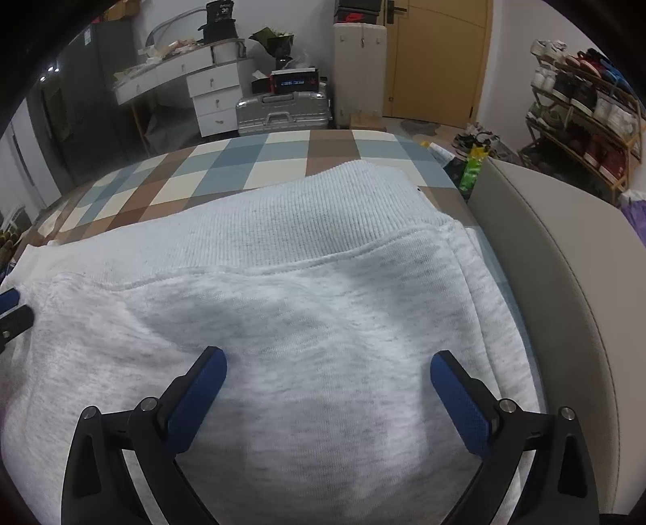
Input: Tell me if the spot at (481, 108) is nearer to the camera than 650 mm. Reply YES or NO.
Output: NO
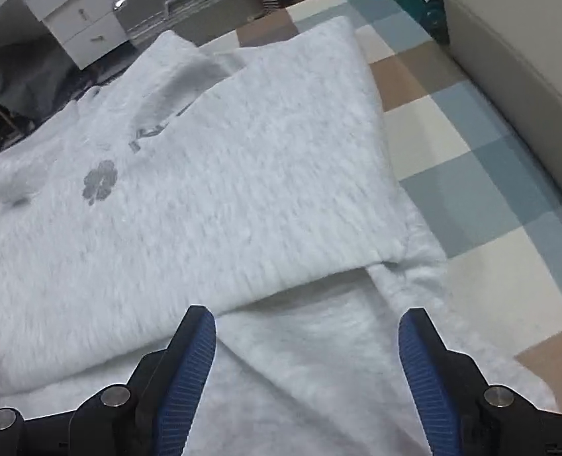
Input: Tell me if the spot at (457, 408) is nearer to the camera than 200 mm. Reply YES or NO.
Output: YES
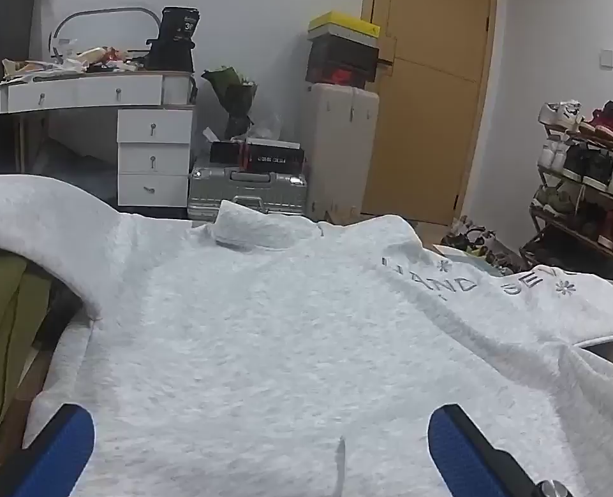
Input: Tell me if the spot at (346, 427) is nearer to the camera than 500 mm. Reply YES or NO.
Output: YES
